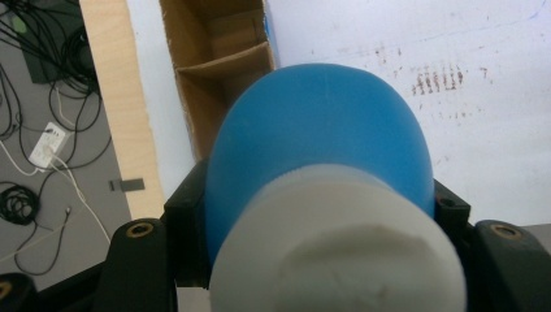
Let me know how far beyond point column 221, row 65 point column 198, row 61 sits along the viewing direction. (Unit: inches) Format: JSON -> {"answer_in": 2.3}
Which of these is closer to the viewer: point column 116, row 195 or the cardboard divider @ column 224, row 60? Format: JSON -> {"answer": "cardboard divider @ column 224, row 60"}
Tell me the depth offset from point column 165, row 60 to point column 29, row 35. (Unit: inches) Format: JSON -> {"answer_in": 21.4}
